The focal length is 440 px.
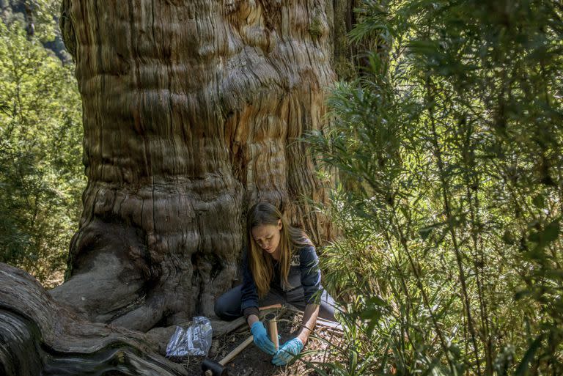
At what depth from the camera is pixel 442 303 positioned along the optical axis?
215 centimetres

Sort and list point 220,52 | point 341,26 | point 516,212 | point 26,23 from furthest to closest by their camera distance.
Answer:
1. point 26,23
2. point 341,26
3. point 220,52
4. point 516,212

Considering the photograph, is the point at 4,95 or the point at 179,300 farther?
the point at 4,95

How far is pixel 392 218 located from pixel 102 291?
2.29 m

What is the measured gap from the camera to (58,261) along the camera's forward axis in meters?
7.61

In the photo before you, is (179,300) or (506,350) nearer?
(506,350)

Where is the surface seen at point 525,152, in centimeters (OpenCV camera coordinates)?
(69, -10, 124)

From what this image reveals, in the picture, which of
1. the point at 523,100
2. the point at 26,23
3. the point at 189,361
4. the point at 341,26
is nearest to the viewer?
the point at 523,100

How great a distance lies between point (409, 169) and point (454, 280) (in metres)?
0.62

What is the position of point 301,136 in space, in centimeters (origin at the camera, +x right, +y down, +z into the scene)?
(18, -45, 380)

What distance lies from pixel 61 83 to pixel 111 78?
24.1 feet

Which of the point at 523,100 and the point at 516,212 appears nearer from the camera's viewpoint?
the point at 523,100

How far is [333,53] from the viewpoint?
15.7 ft

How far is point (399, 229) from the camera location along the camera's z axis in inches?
64.6

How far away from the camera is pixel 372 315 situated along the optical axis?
1380 millimetres

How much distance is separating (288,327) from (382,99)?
201 centimetres

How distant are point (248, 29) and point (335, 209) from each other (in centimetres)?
184

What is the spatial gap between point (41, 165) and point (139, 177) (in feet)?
17.8

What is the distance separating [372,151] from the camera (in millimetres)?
1690

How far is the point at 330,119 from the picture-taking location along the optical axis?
3777 millimetres

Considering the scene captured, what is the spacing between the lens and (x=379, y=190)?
1621 millimetres

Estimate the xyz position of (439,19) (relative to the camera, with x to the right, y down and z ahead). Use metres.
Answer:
(0.51, -0.54, 1.41)

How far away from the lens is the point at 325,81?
3.98 meters
